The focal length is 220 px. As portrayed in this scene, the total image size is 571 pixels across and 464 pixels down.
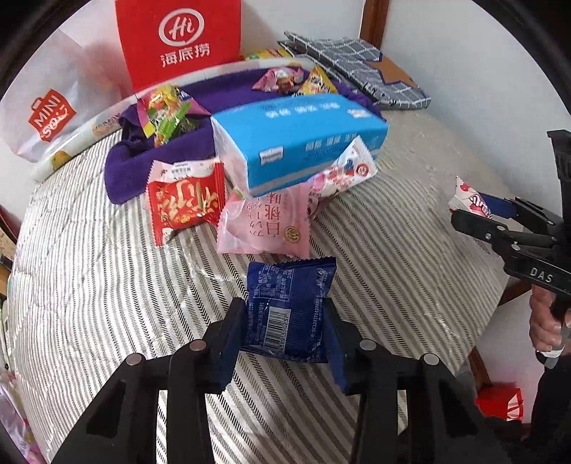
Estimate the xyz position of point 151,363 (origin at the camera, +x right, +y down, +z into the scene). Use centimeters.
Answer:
(-5.1, 4.5, 6.6)

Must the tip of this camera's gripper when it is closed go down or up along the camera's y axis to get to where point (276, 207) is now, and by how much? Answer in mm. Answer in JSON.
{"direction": "up", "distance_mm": 61}

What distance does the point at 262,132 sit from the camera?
5.81 inches

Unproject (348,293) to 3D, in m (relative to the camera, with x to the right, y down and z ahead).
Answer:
(0.048, 0.033, 0.150)

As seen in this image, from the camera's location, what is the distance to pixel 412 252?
0.559ft

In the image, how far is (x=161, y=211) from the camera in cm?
15.4

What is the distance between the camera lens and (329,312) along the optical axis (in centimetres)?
9.9

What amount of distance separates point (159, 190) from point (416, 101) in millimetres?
524

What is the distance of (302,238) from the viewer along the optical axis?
139mm

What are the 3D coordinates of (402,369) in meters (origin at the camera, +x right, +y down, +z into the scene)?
(0.045, 0.046, 0.063)

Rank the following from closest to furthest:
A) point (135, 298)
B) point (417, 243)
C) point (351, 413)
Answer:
1. point (351, 413)
2. point (135, 298)
3. point (417, 243)

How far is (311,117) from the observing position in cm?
16.2

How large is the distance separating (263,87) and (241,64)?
0.264 feet

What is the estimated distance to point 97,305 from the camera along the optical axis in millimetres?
131

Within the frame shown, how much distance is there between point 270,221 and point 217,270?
54 mm

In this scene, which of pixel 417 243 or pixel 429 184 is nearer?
pixel 417 243

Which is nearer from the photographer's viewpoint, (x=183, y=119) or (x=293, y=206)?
(x=293, y=206)

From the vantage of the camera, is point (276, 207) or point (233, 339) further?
point (276, 207)

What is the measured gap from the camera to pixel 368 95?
30.2 cm

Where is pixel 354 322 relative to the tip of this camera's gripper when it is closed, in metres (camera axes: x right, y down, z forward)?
(0.051, 0.017, 0.010)

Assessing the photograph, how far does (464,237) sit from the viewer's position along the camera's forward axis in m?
0.185

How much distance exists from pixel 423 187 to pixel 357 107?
0.120 meters

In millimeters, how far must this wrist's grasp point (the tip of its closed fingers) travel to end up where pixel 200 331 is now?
59

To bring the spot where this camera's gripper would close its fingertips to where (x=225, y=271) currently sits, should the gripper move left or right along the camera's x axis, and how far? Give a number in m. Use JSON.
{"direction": "left", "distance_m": 0.040}

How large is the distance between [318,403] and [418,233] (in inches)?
6.72

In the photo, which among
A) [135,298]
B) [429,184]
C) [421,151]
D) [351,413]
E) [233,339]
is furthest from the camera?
[421,151]

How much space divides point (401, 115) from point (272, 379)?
1.511ft
